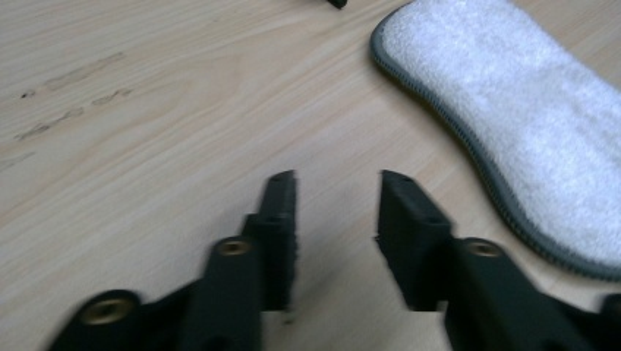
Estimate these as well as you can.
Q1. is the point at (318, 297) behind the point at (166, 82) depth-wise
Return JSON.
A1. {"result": false}

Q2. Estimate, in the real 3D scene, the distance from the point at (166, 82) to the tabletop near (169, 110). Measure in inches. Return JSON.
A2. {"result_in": 0.7}

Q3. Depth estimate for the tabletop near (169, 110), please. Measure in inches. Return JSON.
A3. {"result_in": 6.0}

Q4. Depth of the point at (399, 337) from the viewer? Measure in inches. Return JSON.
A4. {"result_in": 4.5}

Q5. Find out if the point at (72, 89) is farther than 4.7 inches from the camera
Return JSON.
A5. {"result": true}

